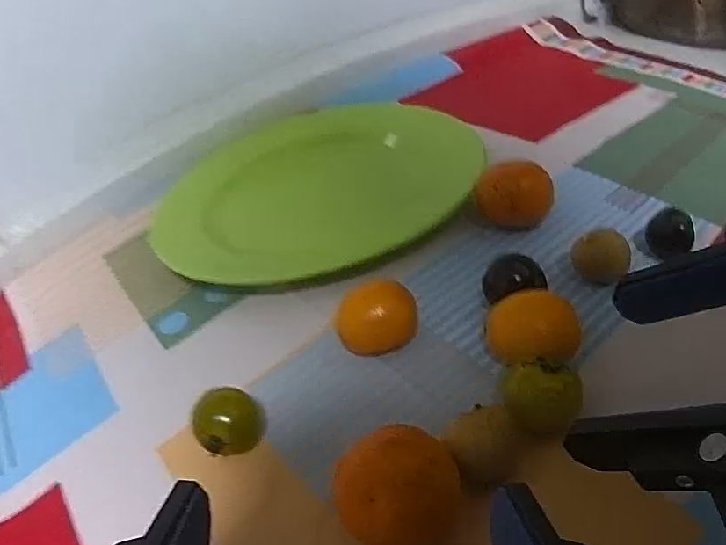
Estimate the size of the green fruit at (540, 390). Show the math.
Actual size ≈ 2.8 cm
Endpoints: (536, 360), (548, 438)
Size in the image = √((548 − 536)² + (438 − 360)²) = 79 px
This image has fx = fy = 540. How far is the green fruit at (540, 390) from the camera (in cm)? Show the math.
Depth = focal length × actual size / size in the image = 540 × 2.8 / 79 = 19.1 cm
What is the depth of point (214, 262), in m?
0.29
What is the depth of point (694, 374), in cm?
18.9
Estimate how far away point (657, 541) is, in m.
0.15
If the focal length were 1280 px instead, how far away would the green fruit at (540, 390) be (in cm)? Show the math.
Depth = focal length × actual size / size in the image = 1280 × 2.8 / 79 = 45.4 cm
